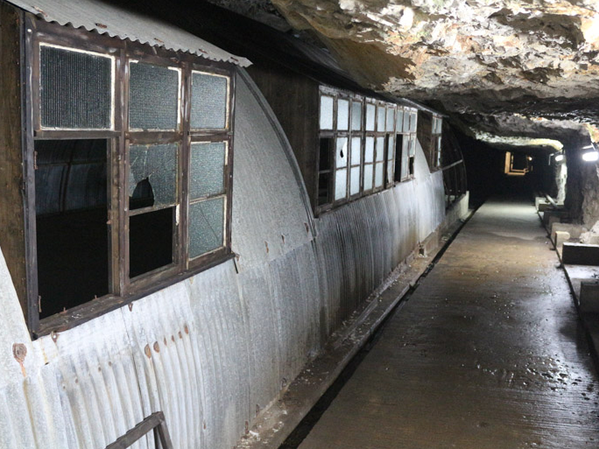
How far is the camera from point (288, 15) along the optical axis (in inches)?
200

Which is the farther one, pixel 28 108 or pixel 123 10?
pixel 123 10

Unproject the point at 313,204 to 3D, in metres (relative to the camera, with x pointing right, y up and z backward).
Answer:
(0.16, 0.24, -7.53)

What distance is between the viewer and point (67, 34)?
328 cm

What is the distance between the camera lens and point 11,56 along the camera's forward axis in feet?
9.84

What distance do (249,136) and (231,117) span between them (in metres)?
1.02

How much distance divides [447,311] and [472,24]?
575cm

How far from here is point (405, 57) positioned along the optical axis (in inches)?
239

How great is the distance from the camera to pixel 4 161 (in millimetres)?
3056

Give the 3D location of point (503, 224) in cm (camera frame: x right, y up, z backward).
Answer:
(610, 0, -1866)

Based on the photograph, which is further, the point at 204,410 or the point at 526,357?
the point at 526,357

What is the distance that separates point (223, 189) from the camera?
5.15 m

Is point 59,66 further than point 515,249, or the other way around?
point 515,249

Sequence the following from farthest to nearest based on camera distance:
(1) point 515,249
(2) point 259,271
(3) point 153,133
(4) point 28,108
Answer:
1. (1) point 515,249
2. (2) point 259,271
3. (3) point 153,133
4. (4) point 28,108

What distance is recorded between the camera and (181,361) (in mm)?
4389

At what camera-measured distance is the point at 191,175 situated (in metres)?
4.63

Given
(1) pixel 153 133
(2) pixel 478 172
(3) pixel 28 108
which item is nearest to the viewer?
(3) pixel 28 108

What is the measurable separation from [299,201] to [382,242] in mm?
3817

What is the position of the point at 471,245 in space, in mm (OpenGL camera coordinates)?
(4143, -506, -15081)

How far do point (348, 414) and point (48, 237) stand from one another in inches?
181

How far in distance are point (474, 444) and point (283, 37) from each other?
5.91 meters

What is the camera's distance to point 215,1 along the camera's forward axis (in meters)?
7.42

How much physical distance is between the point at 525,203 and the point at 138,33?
23.2m
